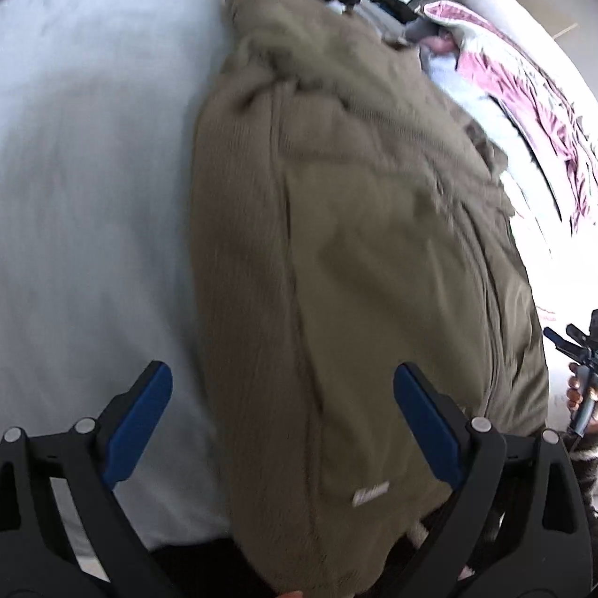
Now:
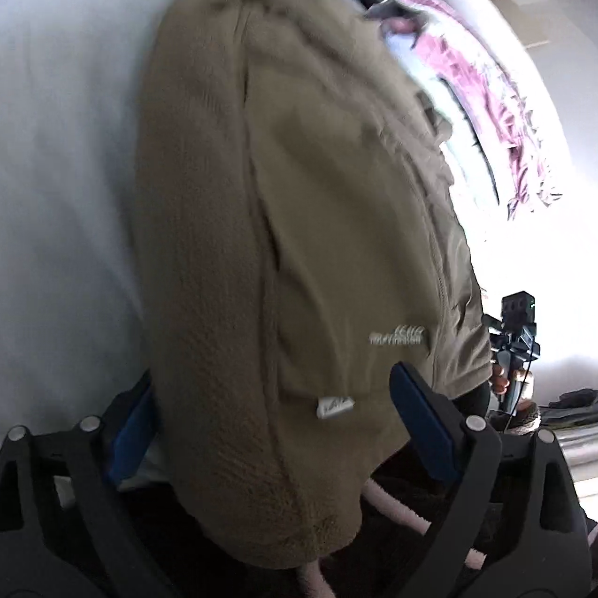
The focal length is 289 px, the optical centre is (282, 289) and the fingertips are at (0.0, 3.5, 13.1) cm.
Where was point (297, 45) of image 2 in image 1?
[337, 120]
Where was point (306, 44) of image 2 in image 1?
[346, 113]
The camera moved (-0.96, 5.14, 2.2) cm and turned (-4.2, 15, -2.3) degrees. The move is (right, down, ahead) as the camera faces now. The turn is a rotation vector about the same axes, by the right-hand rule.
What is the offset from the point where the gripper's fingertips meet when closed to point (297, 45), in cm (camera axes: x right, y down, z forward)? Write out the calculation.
Match in image 1: (337, 120)
Lens distortion: too large to triangulate
Depth by eye ≈ 15.8 cm
Right of the camera ≈ 1.1 cm
Down from the camera ≈ -18.2 cm
From the fingertips = (right, down, depth) - fingertips = (1.1, -18.2, 15.8) - (0.0, 3.5, 13.1) = (1.1, -21.7, 2.7) cm
Would closing now pinch that exact spot? no
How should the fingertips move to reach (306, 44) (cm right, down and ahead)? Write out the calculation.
Match in image 1: (346, 113)
Lens distortion: too large to triangulate
Depth by eye ≈ 16.9 cm
Right of the camera ≈ 1.9 cm
Down from the camera ≈ -19.8 cm
From the fingertips = (right, down, depth) - fingertips = (1.9, -19.8, 16.9) - (0.0, 3.5, 13.1) = (1.9, -23.3, 3.8) cm
Would closing now pinch that exact spot? no
